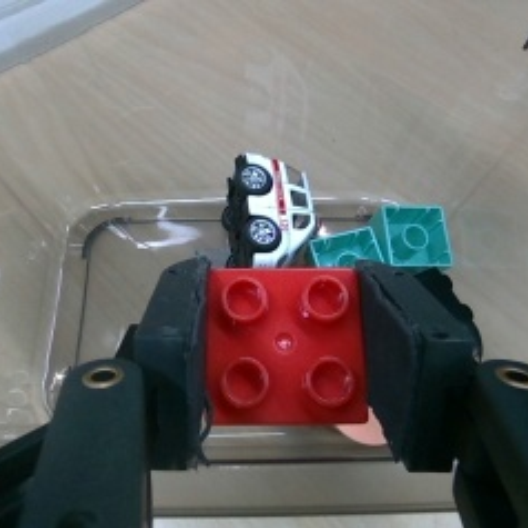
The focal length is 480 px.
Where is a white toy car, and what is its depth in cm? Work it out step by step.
Pixel: (269, 218)
Edges: (225, 210), (311, 210)
Span in pixels = 311 - 225 = 86 px
Real span ~ 4.2 cm
Distance from the camera = focal length * real span / span in pixels = 480 * 4.2 / 86 = 23.4 cm
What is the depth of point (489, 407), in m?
0.06
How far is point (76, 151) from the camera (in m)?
0.28
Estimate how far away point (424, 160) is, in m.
0.28
